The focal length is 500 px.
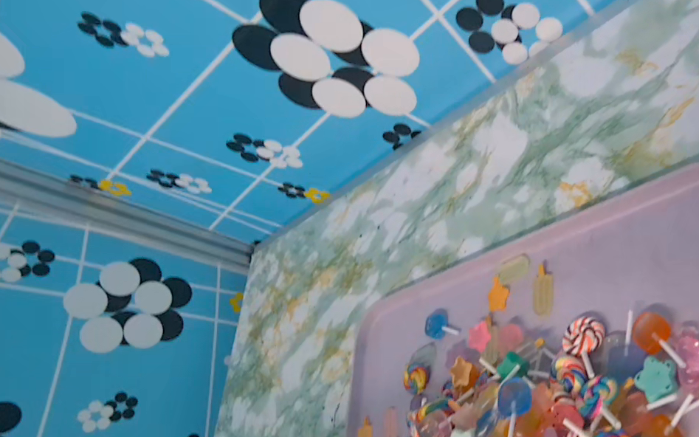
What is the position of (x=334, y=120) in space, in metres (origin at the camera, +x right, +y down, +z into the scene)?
(-0.008, -0.103, 0.613)

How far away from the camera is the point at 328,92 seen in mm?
579

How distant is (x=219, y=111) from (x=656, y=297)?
1.711 ft

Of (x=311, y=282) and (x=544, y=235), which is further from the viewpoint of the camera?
(x=311, y=282)

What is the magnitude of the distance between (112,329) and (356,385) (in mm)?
476

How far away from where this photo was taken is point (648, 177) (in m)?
0.28

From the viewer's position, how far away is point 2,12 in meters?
0.58

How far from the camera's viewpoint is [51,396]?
30.03 inches

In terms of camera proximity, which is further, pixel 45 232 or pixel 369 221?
pixel 45 232

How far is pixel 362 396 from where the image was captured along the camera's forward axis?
47.0 cm

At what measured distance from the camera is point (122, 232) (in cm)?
86.0

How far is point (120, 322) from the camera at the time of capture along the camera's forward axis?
2.727 feet

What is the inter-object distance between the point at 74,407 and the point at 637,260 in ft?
2.46

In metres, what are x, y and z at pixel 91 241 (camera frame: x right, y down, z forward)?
(-0.344, 0.037, 0.848)

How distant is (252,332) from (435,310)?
1.304ft

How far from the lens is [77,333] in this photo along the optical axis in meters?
0.80

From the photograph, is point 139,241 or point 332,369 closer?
point 332,369

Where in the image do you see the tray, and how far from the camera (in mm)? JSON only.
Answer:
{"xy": [690, 240], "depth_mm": 242}
